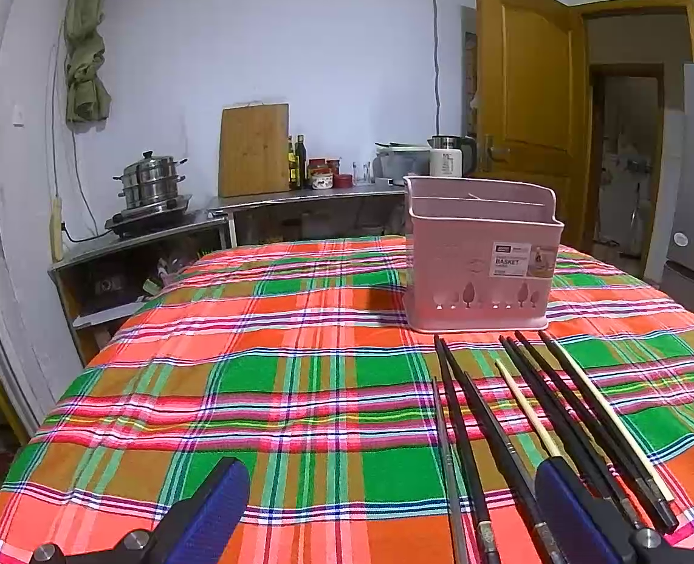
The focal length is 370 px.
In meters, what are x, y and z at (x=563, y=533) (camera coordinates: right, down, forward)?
(0.056, 0.064, 0.069)

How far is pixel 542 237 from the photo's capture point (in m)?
0.310

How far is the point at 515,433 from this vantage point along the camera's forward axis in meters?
0.208

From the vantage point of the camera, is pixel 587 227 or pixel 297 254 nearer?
pixel 297 254

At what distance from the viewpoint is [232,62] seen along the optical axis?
4.981ft

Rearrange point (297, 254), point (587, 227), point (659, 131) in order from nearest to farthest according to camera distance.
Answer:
point (297, 254) → point (659, 131) → point (587, 227)

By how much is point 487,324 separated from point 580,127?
2.103 metres

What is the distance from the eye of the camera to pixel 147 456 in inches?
7.95

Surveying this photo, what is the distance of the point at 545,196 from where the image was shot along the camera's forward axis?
1.134ft

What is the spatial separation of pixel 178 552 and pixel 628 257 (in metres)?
4.199

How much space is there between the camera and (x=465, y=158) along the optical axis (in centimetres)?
153.7

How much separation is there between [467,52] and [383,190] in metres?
1.130

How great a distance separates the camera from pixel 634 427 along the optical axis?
0.625 ft

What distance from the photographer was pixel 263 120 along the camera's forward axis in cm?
161.7

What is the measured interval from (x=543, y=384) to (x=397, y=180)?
63.35 inches

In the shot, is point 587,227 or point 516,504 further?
point 587,227

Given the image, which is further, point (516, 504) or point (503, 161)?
point (503, 161)

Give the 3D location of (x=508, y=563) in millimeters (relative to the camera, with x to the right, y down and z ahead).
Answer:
(72, 127, 123)

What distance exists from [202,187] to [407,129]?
3.487 ft

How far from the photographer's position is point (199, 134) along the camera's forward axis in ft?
5.181

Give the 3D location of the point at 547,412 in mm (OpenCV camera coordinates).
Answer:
(139, 88, 221)

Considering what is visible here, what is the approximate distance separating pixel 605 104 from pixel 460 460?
13.183ft

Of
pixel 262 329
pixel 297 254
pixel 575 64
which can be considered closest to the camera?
pixel 262 329
